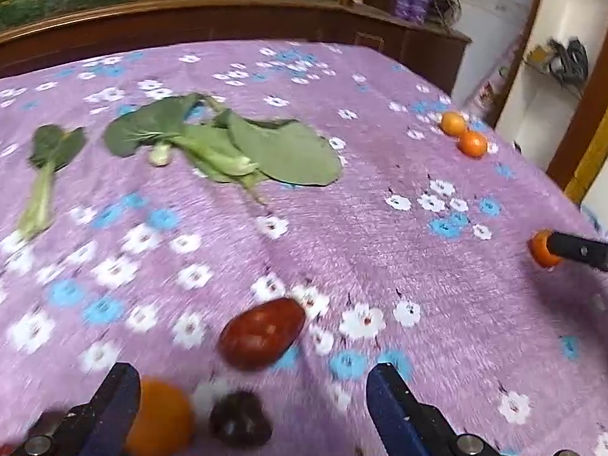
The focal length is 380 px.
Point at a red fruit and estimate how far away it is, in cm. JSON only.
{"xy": [262, 334], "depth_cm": 17.1}
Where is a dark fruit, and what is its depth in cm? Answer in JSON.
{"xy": [241, 419], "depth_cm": 15.0}
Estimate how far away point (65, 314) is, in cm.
19.4
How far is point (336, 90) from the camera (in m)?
0.44
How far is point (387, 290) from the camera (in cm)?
22.7
